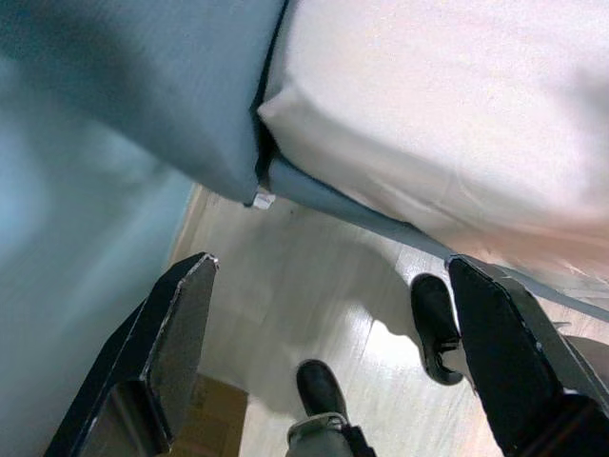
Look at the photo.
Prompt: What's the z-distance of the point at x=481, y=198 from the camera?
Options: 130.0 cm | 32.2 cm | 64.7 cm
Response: 32.2 cm

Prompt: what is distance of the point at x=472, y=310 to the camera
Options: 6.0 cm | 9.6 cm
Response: 9.6 cm

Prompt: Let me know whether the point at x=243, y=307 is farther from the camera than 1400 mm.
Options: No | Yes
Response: No

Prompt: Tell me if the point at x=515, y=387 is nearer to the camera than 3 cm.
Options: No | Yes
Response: No

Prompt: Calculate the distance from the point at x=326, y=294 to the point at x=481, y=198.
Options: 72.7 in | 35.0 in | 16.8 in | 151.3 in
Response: 16.8 in

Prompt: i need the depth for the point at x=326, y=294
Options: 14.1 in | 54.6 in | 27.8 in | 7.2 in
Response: 27.8 in

